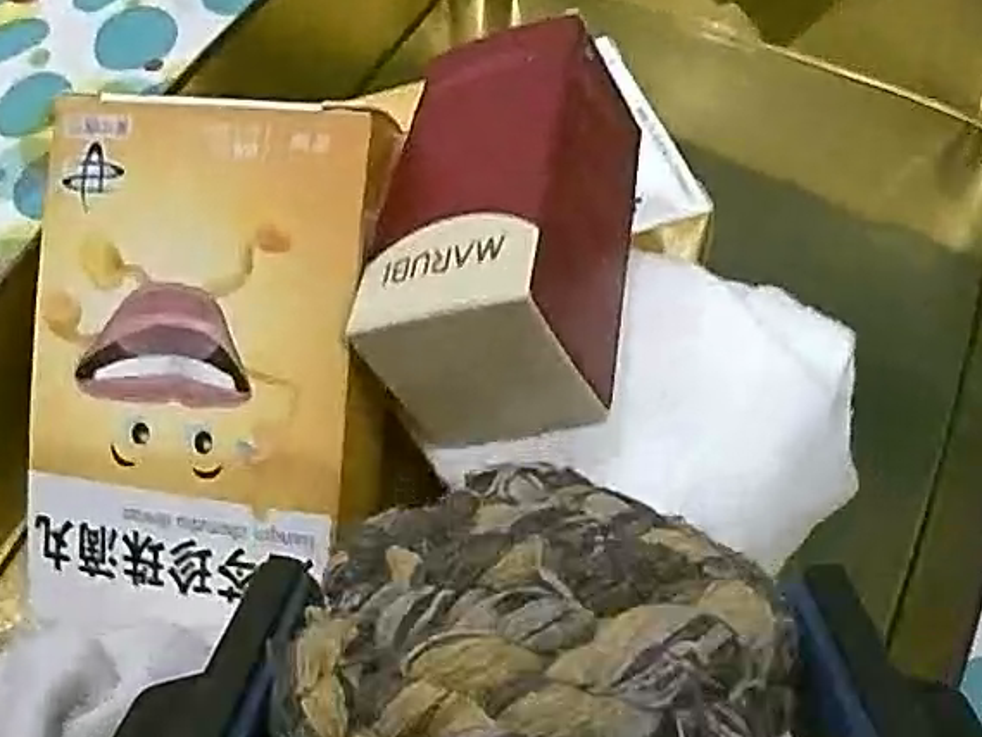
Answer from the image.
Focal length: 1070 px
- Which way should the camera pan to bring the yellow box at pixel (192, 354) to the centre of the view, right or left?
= left
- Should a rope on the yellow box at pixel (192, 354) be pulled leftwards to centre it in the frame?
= no
